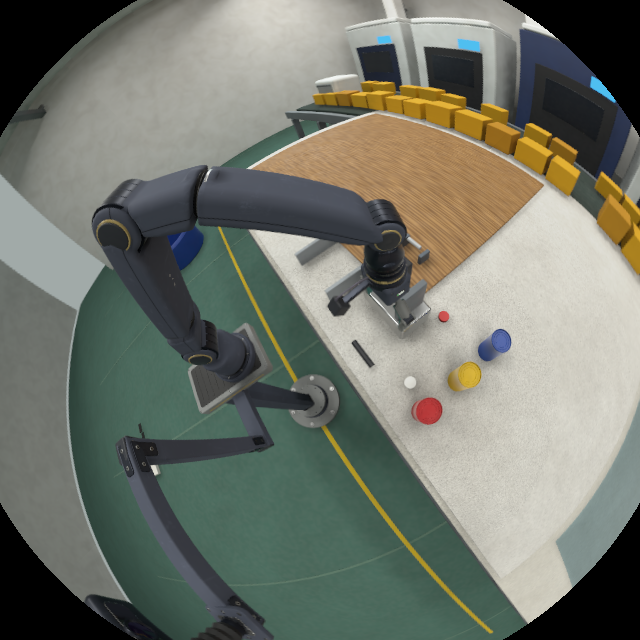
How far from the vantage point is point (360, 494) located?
1.091 metres

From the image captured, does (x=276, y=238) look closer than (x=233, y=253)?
Yes

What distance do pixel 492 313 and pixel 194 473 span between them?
233.2 cm

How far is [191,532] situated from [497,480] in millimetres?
2471

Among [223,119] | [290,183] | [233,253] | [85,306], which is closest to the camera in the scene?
[290,183]

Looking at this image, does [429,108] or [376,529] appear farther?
[429,108]

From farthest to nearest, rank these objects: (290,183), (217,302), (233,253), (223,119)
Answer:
(223,119) → (233,253) → (217,302) → (290,183)

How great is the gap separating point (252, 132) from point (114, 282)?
4762 millimetres

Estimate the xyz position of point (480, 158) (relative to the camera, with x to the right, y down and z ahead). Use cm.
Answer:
(101.3, -101.9, 87.3)

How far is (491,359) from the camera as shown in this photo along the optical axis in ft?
1.697

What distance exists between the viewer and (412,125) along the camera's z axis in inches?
47.33

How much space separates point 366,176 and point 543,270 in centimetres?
98.1

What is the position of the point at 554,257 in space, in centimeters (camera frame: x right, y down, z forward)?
(103.3, -27.5, 55.4)

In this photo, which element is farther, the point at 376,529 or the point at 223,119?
the point at 223,119

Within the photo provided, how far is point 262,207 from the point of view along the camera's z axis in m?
0.171

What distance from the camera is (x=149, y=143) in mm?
2589

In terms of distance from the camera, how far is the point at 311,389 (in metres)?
1.358

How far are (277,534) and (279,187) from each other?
1.935 m

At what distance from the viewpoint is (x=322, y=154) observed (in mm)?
1244

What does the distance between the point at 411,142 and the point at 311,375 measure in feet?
5.773

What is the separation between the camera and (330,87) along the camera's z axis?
1.703m

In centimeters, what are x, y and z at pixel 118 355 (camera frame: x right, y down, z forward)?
(-311.5, 54.9, 240.4)

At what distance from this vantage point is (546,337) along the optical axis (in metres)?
0.484
